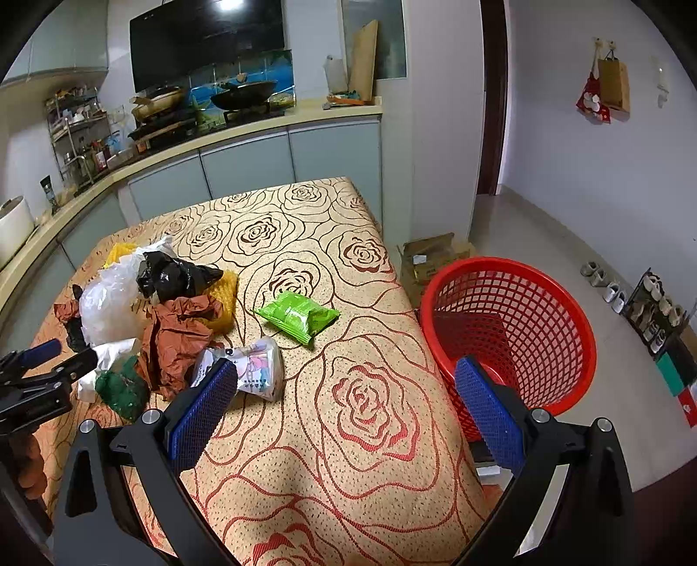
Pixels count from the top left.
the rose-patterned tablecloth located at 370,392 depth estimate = 186 mm
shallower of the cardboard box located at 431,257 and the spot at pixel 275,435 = the spot at pixel 275,435
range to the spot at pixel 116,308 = 188 mm
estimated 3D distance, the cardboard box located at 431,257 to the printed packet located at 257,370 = 982 mm
